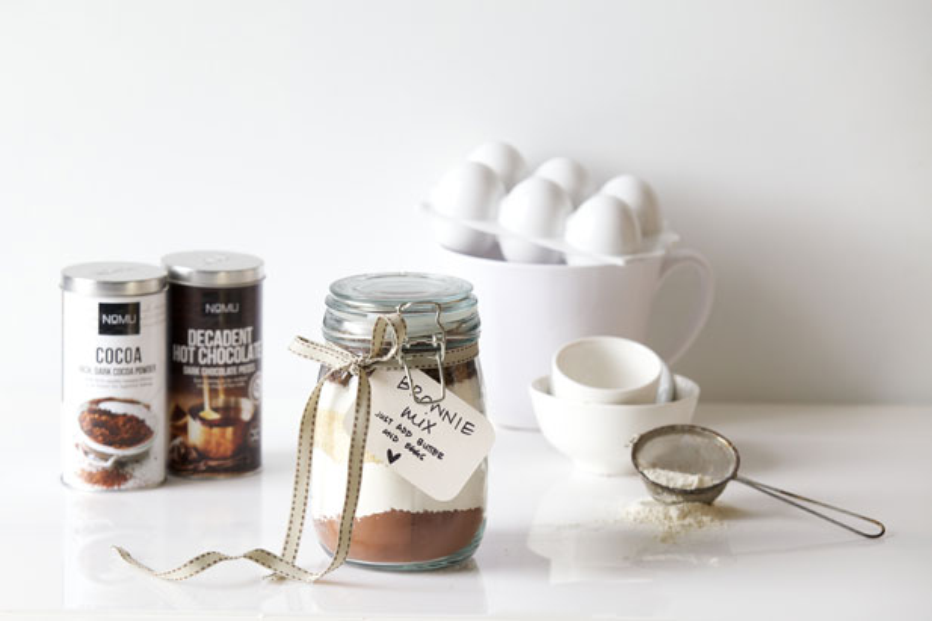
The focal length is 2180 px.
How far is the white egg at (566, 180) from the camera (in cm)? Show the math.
Endpoints: (542, 162), (585, 197)
Actual size ≈ 3.9 cm
Apparent size = sqrt((585 - 542)^2 + (197 - 162)^2) = 55 px
Distance = focal length * actual size / apparent size = 2180 * 3.9 / 55 = 154.6 cm
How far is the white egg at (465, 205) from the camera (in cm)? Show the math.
Endpoints: (467, 159), (466, 254)
Actual size ≈ 6.5 cm
Apparent size = sqrt((467 - 466)^2 + (254 - 159)^2) = 95 px
Distance = focal length * actual size / apparent size = 2180 * 6.5 / 95 = 149.2 cm
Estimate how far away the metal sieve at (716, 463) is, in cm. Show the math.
Endpoints: (643, 483), (884, 525)
Actual size ≈ 15.6 cm
Apparent size = sqrt((884 - 643)^2 + (525 - 483)^2) = 245 px
Distance = focal length * actual size / apparent size = 2180 * 15.6 / 245 = 138.8 cm
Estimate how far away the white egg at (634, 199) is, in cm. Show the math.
Endpoints: (609, 179), (661, 232)
Actual size ≈ 5.2 cm
Apparent size = sqrt((661 - 609)^2 + (232 - 179)^2) = 74 px
Distance = focal length * actual size / apparent size = 2180 * 5.2 / 74 = 153.2 cm
